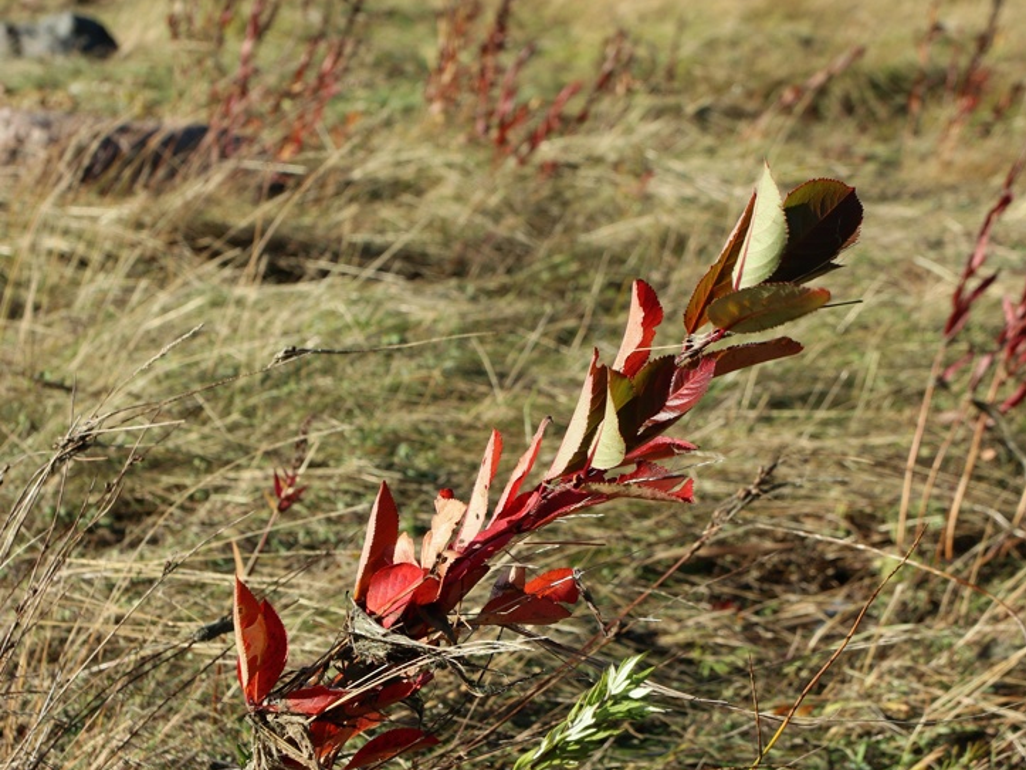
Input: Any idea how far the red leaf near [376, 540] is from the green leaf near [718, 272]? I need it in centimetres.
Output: Straight line: 17.6 centimeters.
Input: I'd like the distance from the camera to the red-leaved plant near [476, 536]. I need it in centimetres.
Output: The camera is 67.2 centimeters from the red-leaved plant near [476, 536].
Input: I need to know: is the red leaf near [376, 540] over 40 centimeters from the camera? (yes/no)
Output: yes
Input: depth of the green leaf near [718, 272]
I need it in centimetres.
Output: It's roughly 63.0 centimeters from the lens.
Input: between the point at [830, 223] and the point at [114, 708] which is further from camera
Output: I think the point at [114, 708].
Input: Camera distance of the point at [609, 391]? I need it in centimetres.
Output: It's about 64.6 centimeters away.
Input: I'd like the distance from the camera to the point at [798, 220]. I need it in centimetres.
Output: The point at [798, 220] sits about 62.2 centimeters away.
